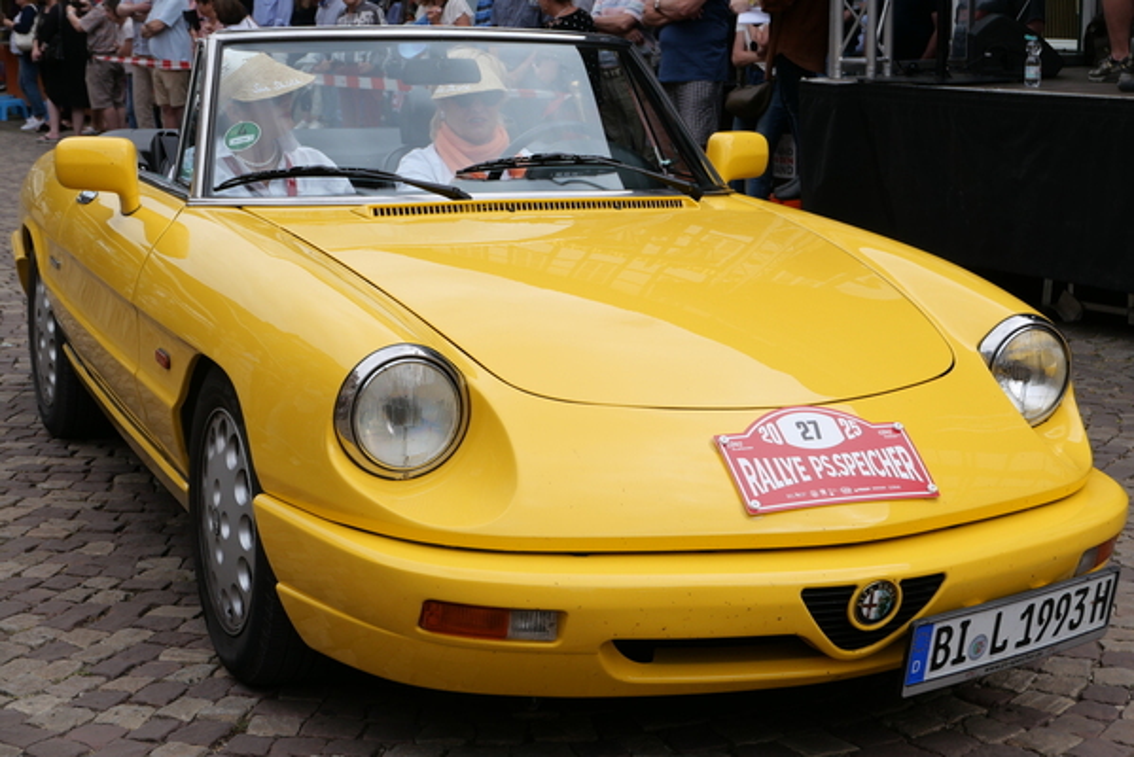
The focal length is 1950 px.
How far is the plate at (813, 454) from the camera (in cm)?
323.0
